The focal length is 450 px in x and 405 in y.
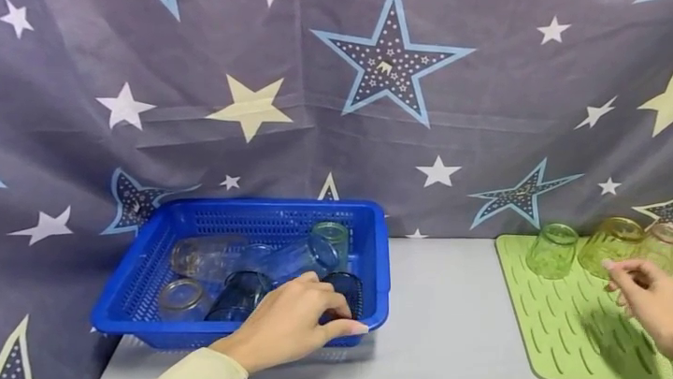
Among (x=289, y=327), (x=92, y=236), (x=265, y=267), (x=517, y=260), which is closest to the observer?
(x=289, y=327)

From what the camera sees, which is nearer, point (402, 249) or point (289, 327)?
point (289, 327)

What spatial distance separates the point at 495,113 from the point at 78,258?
1.837 ft

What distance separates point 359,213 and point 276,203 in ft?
0.45

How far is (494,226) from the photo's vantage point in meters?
0.80

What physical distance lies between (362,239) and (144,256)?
0.32 m

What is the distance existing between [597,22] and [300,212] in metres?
0.51

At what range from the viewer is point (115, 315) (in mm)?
586

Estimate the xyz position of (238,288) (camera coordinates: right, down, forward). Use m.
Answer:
(-0.135, 0.153, 0.651)

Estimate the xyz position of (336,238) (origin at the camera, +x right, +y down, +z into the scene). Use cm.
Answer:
(0.0, 8.4, 70.2)

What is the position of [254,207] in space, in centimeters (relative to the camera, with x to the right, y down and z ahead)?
(-13.1, 3.2, 75.4)

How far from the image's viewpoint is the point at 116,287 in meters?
0.59

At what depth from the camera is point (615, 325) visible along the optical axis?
62.3 centimetres

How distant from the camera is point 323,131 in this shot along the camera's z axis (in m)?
0.67

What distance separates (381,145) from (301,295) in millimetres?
285

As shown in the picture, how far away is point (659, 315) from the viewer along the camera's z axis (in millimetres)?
476

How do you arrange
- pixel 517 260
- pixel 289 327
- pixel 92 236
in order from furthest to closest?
1. pixel 517 260
2. pixel 92 236
3. pixel 289 327

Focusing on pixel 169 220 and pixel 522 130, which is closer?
pixel 522 130

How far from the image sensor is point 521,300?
0.67m

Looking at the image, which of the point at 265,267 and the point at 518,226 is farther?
the point at 518,226

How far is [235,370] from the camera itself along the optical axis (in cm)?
41.7

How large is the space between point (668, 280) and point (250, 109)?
583mm

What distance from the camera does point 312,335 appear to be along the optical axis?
472 mm
